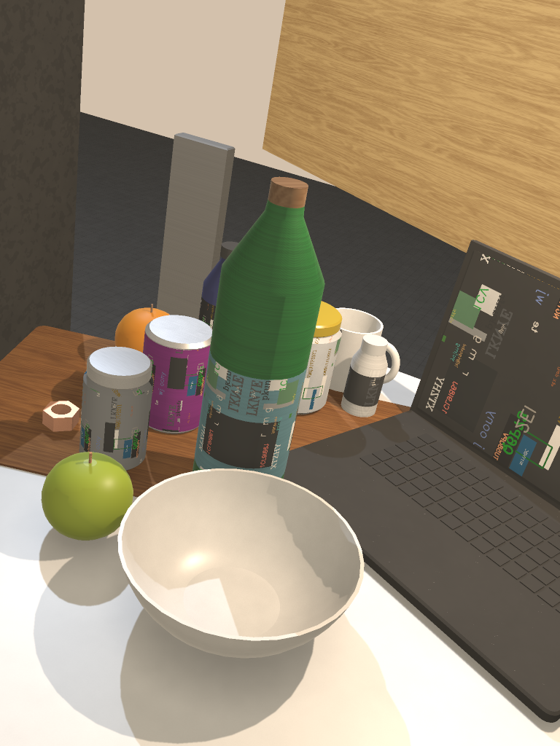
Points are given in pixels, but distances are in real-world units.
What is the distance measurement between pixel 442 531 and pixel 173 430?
0.971 feet

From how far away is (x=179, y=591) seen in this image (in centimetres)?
62.4

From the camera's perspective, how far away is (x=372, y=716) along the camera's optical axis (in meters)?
0.557

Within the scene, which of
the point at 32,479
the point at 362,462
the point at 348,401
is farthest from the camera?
the point at 348,401

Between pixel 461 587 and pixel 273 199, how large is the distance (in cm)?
37.1

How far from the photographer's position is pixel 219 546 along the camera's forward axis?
2.198ft

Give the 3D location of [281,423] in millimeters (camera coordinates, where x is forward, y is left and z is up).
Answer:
(675, -2, -45)

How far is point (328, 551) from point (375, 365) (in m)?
0.302

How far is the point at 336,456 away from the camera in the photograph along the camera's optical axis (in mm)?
818

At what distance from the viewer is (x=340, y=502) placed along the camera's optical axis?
0.750 m

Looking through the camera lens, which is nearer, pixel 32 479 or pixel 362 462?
pixel 32 479

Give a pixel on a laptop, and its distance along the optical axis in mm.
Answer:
(469, 478), 824 mm

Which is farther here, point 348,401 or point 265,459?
point 348,401

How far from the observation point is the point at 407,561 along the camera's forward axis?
69.0cm

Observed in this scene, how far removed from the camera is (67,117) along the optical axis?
3.655ft

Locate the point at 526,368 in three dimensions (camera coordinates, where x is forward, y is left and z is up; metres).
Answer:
(0.812, -0.262, 0.005)

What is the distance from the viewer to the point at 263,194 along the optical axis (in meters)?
4.949

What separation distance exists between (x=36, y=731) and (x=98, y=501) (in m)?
0.180

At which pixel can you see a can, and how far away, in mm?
(177,371), 783 mm
